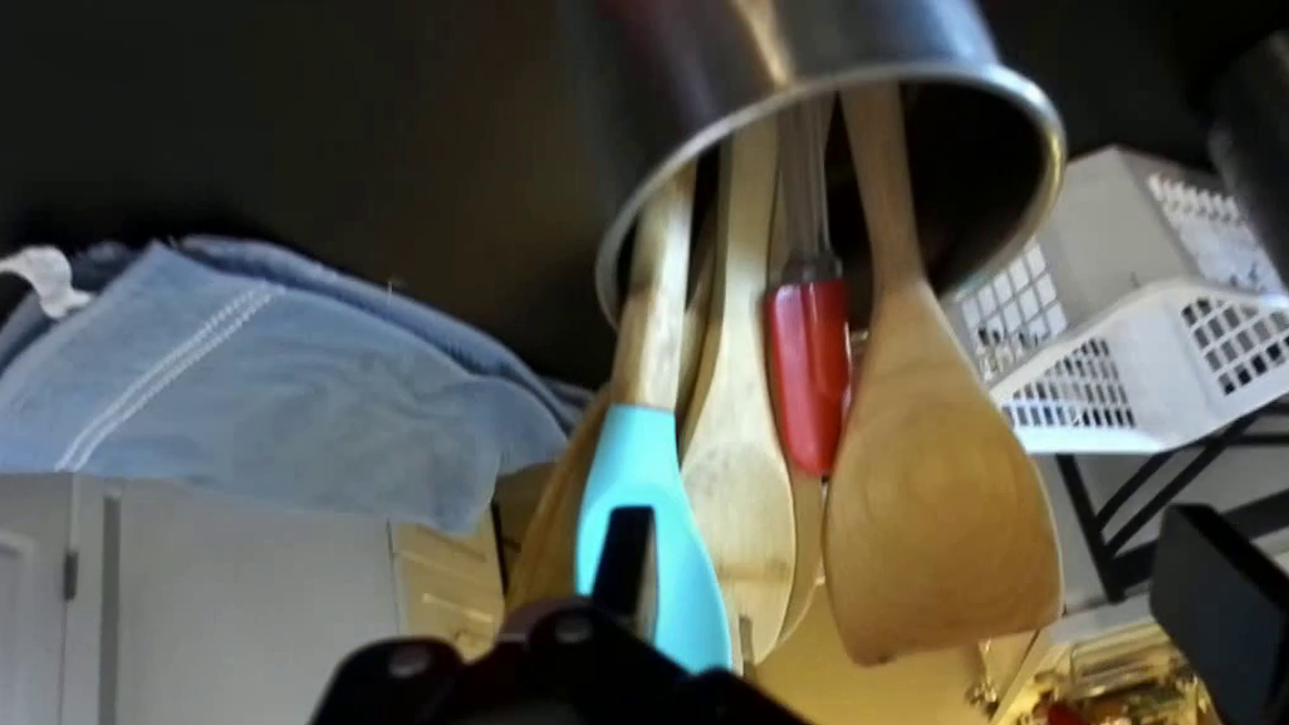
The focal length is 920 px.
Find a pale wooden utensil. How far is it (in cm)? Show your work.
Position in the image: (733, 463)
Edge pixels: (723, 165), (745, 658)
Size in the image = √((745 - 723)² + (658 - 165)²) = 493 px
True size ≈ 17.2 cm
Distance = focal length × true size / size in the image = 920 × 17.2 / 493 = 32.1 cm
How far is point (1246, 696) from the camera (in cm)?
13.3
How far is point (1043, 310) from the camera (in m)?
0.54
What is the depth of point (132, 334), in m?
0.46
